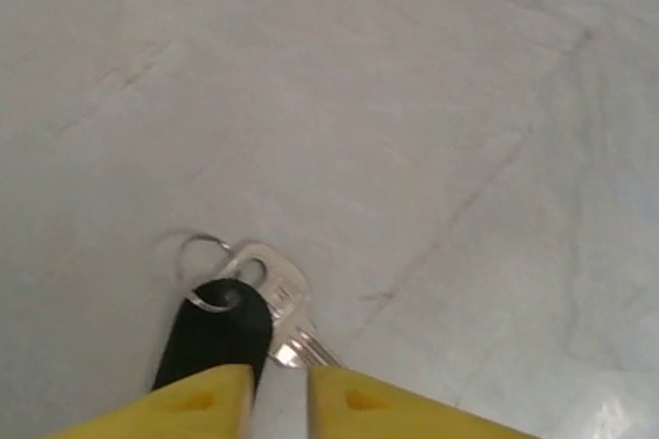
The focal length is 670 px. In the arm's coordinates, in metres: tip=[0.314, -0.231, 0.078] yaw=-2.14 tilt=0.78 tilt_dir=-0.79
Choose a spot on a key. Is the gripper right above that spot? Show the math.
Key: at (296, 347)
Going straight down, the gripper lands at: (223, 386)
Gap right in the picture ~ 0.016 m
Gap up in the picture ~ 0.008 m
Picture right, in the arm's axes = (cos(yaw), sin(yaw)) = (cos(-2.14), sin(-2.14)) = (-0.539, -0.842)
Picture up, in the arm's axes = (-sin(yaw), cos(yaw)) = (0.842, -0.539)
Move = gap right * picture right + gap up * picture up = 0.016 * (-0.539, -0.842) + 0.008 * (0.842, -0.539) = (-0.002, -0.018) m
New position = tip + move = (0.314, -0.231) + (-0.002, -0.018) = (0.312, -0.249) m
Length of the move = sqrt((-0.002)**2 + (-0.018)**2) = 0.018 m
Lined up (within 0.02 m)? 0.018 < 0.02, so yes
